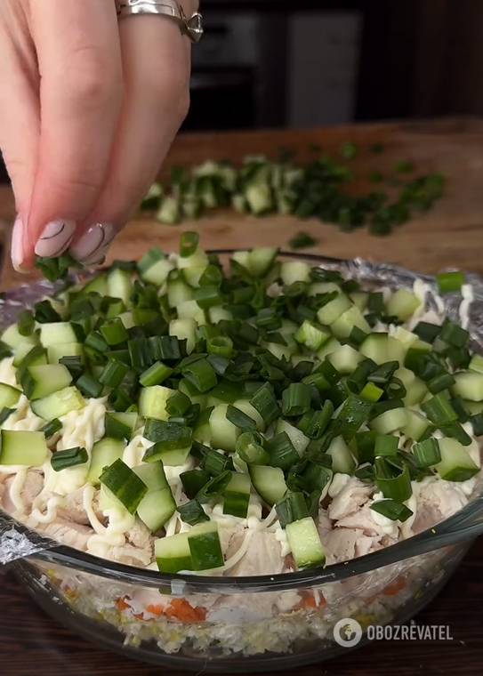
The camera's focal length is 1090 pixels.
The diced cucumber at x=155, y=496 from the chopped green onion at x=391, y=510, distance? Use cm. 5.7 cm
What's the z-distance of the chopped green onion at x=391, y=510 from the camera? Use cm. 25.9 cm
What distance separates the diced cucumber at x=155, y=496 from the camera? Use cm. 26.2 cm
